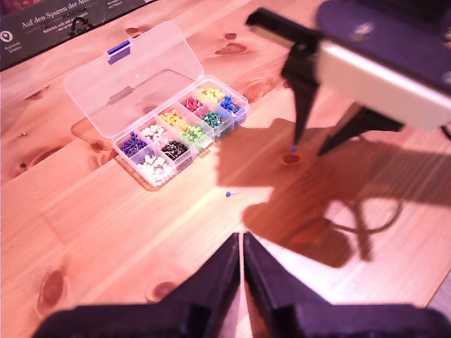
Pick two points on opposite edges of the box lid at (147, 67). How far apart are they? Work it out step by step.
Physical size ~ 13.1 cm
Opposite edges: (82, 111), (186, 42)
Size in pixels = sqrt((186 - 82)**2 + (111 - 42)**2) = 125 px
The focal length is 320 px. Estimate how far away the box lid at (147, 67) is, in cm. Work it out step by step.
Depth = focal length * physical size / size in pixels = 320 * 13.1 / 125 = 33.5 cm
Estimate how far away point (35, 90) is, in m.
0.361
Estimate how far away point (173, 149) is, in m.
0.297
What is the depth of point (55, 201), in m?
0.282
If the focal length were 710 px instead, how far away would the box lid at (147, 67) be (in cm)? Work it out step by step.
Depth = focal length * physical size / size in pixels = 710 * 13.1 / 125 = 74.4 cm
